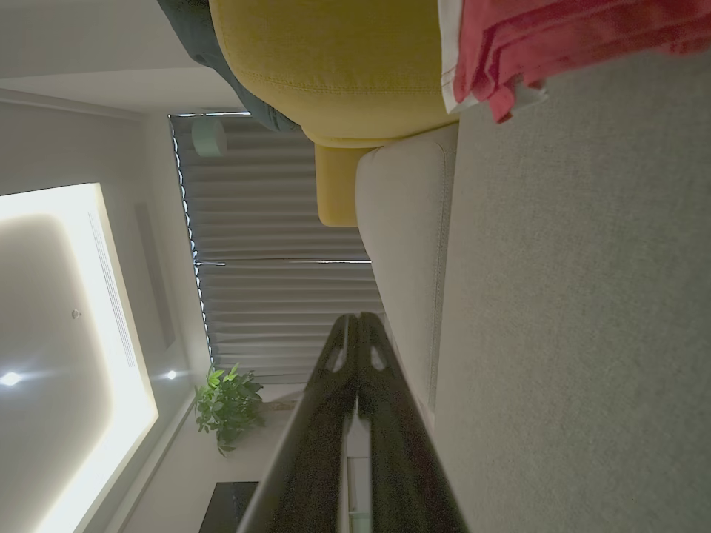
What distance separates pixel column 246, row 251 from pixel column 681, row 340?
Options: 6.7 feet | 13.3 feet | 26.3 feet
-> 13.3 feet
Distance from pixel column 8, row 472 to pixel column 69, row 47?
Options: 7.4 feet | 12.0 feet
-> 7.4 feet
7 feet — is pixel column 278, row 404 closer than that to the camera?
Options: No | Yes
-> No
